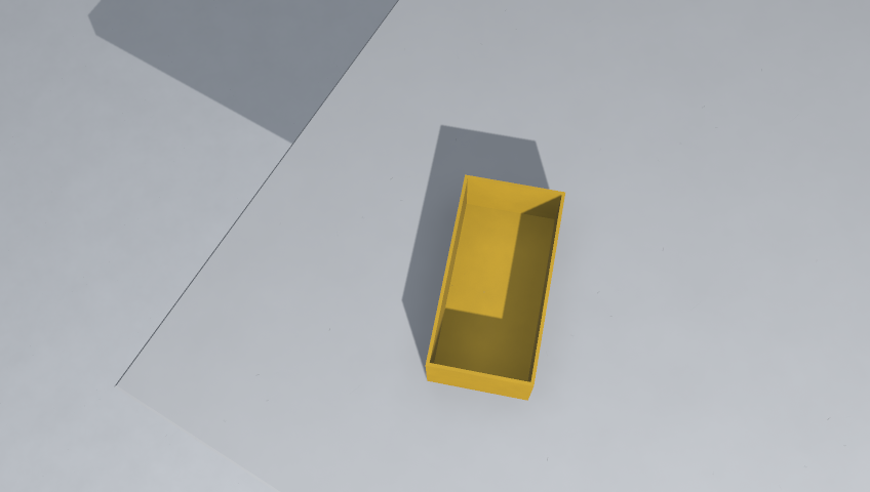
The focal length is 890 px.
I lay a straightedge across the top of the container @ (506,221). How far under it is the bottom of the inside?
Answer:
approximately 5.5 cm
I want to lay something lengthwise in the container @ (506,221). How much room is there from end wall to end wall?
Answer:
approximately 16.5 cm
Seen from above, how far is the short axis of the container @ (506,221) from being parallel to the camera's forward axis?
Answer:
approximately 79 degrees
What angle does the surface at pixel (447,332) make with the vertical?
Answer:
approximately 90 degrees
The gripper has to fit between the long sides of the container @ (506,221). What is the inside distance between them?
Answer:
approximately 8.2 cm
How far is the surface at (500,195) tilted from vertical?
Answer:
approximately 0 degrees
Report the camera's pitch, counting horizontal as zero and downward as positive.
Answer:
approximately 69 degrees
